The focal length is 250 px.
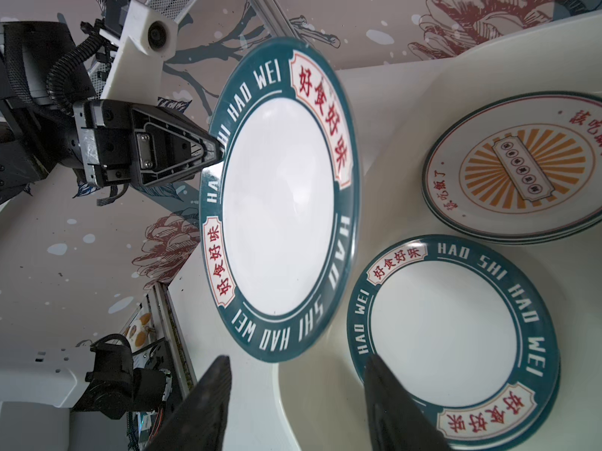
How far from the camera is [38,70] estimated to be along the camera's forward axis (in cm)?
21.7

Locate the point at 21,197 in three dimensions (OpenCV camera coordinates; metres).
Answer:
(-0.577, -0.054, 0.510)

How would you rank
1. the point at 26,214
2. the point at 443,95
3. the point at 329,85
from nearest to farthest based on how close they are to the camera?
the point at 329,85
the point at 443,95
the point at 26,214

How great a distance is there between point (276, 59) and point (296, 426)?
282mm

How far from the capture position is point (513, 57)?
0.966ft

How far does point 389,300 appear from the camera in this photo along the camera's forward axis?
1.005 feet

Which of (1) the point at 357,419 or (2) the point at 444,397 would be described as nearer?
(2) the point at 444,397

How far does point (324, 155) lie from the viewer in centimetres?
12.8

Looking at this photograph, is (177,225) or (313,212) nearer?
(313,212)

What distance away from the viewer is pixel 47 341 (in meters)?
0.625

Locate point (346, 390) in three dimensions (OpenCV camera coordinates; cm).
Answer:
(5.3, 18.1, 30.2)

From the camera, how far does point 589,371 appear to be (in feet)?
0.671

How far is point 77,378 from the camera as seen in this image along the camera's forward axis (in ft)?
1.183

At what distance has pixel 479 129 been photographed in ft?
1.085

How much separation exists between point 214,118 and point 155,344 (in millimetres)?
533

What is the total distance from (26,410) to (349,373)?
0.421 meters

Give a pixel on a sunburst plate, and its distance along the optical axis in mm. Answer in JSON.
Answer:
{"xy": [531, 167], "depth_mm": 279}

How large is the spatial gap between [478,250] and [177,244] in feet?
2.344
